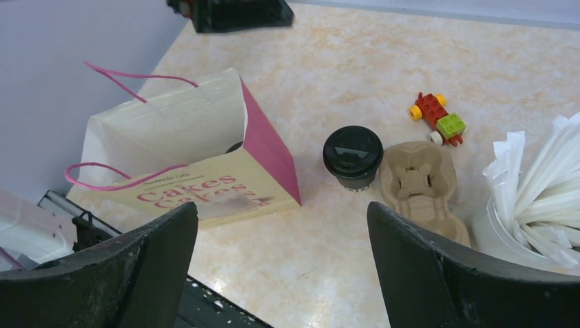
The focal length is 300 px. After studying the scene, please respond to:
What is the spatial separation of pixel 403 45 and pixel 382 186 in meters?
0.36

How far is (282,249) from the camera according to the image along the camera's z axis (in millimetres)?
528

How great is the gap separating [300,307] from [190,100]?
36.3 centimetres

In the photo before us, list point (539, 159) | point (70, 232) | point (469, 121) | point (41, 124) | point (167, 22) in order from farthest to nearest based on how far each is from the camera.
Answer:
point (167, 22) → point (41, 124) → point (469, 121) → point (70, 232) → point (539, 159)

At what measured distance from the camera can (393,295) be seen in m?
0.11

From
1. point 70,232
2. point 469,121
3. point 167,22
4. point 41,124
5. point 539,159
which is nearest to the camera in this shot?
point 539,159

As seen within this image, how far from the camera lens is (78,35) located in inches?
27.40

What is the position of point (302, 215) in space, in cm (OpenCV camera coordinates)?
(2.3, 9.1, 54.4)

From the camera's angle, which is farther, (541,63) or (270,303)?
(541,63)

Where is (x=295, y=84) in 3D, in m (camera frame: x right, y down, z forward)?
(0.013, -0.186, 0.672)

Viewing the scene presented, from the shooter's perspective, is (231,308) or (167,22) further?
(167,22)

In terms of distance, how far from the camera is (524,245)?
30.6 centimetres

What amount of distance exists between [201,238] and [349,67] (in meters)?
0.47

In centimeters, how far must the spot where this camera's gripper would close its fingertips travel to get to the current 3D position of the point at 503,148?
26.3

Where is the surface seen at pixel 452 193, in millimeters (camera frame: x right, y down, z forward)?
(231, 39, 419)

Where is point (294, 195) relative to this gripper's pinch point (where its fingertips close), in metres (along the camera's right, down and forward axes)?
(0.011, 0.030, 0.356)

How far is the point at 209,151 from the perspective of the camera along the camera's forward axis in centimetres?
51.5

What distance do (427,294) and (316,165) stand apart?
1.619ft

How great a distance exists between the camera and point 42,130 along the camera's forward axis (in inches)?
27.18

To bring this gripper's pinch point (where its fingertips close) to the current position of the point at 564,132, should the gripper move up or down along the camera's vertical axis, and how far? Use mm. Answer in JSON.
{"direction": "up", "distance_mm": 52}

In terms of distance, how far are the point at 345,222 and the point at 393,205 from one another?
0.345 feet

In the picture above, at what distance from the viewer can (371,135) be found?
1.460 ft

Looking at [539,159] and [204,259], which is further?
[204,259]

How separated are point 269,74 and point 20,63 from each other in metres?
0.53

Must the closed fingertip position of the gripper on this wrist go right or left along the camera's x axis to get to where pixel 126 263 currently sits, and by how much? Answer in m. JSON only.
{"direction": "left", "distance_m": 0.041}

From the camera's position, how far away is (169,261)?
11.0 cm

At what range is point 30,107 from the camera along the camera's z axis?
65.7cm
